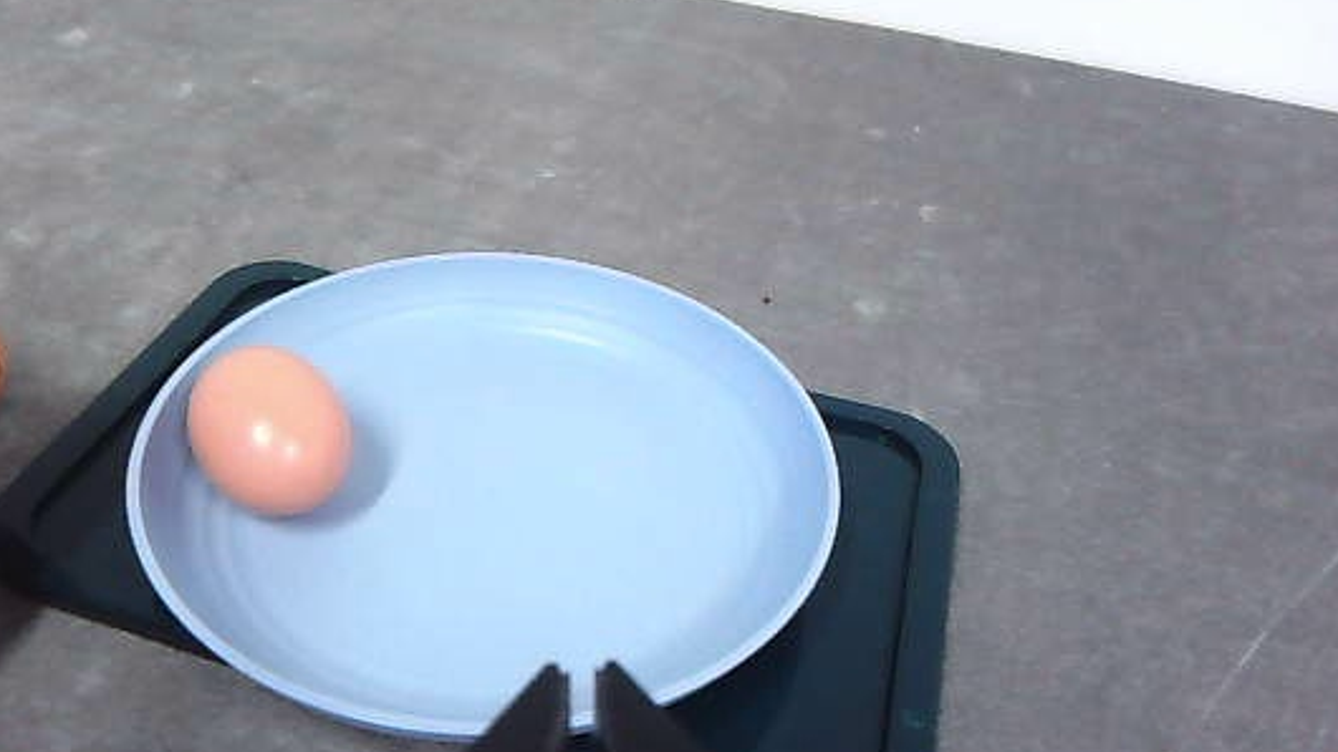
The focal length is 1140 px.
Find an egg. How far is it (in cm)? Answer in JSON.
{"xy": [266, 420], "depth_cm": 30.7}
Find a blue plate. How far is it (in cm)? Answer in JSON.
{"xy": [592, 478], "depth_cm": 34.8}
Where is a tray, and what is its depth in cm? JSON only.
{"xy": [821, 728], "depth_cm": 29.4}
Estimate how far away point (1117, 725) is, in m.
0.307
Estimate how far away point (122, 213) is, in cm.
45.5
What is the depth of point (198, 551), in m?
0.306
